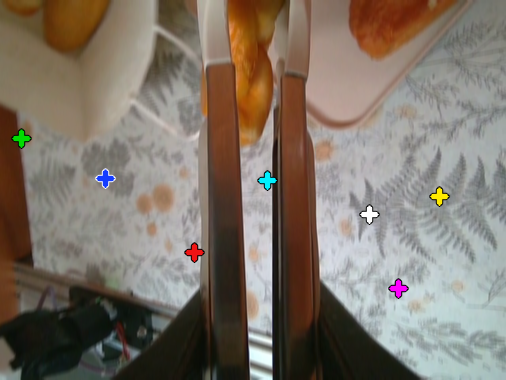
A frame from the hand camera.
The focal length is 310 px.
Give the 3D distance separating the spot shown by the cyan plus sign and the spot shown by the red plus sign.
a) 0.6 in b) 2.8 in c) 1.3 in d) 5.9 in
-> d) 5.9 in
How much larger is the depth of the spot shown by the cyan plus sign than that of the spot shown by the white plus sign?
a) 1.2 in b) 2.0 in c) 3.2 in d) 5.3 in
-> b) 2.0 in
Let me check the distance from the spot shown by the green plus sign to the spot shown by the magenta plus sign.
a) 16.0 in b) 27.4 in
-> b) 27.4 in
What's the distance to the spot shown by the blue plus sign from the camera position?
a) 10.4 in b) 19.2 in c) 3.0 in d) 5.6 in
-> b) 19.2 in
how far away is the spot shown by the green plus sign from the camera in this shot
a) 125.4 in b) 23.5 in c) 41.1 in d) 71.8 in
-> b) 23.5 in
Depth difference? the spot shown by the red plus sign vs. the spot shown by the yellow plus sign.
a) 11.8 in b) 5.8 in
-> b) 5.8 in
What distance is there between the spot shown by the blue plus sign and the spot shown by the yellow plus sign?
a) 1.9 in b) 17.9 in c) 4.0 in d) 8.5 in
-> b) 17.9 in
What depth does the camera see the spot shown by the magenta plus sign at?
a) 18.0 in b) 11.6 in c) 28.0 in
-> b) 11.6 in
